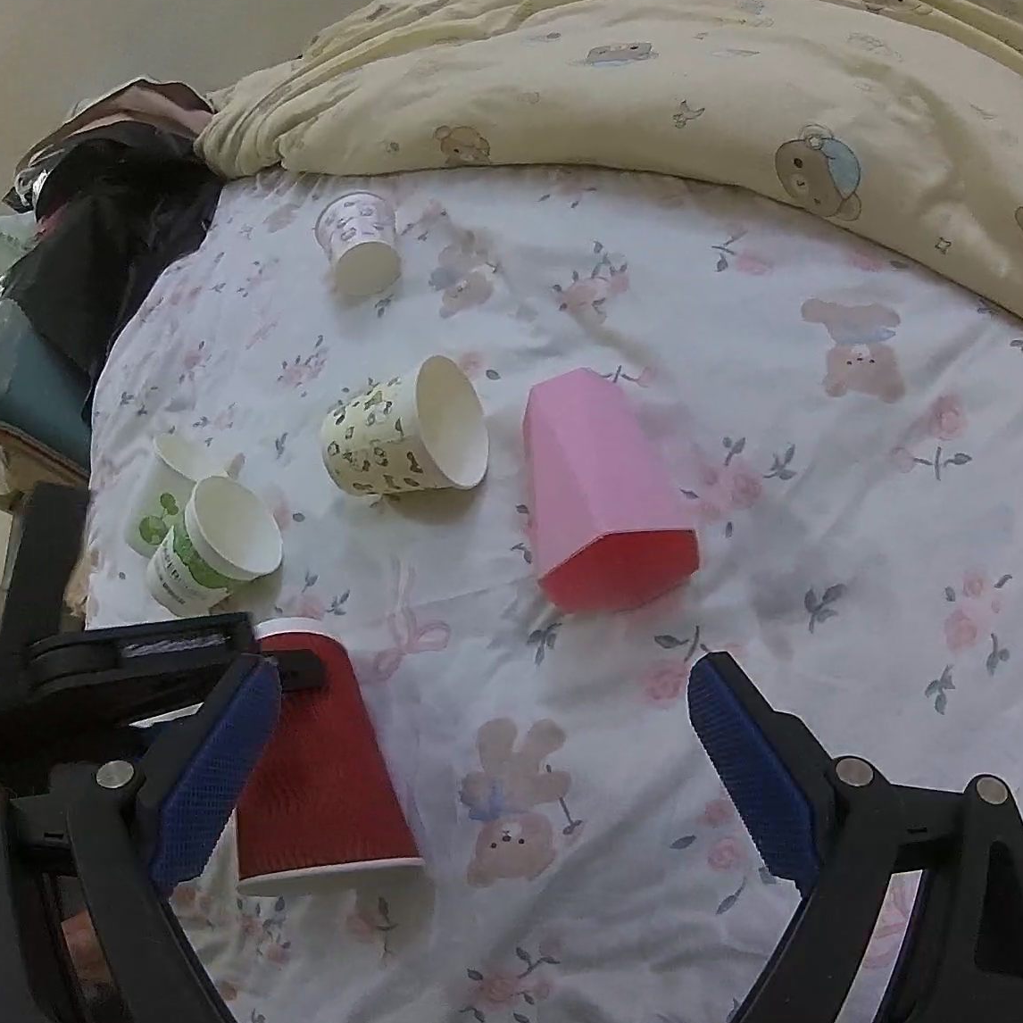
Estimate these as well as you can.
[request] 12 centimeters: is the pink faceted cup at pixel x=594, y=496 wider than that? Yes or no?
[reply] no
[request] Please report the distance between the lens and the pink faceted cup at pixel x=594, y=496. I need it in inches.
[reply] 7.8
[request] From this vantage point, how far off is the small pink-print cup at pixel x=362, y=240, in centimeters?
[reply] 37.7
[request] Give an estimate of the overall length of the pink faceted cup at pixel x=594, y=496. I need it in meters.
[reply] 0.110
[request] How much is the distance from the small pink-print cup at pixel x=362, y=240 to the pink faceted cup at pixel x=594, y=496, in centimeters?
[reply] 30.0
